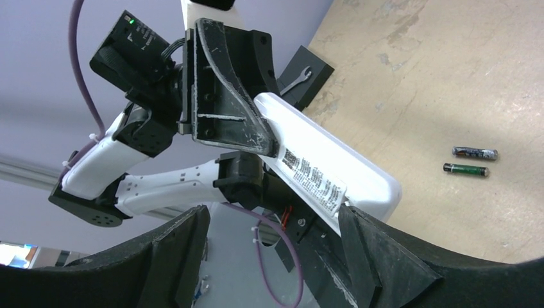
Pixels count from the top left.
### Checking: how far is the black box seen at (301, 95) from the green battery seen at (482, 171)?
38.8 cm

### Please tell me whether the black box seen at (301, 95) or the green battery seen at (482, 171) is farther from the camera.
the black box

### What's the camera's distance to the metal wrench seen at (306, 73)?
61.4 cm

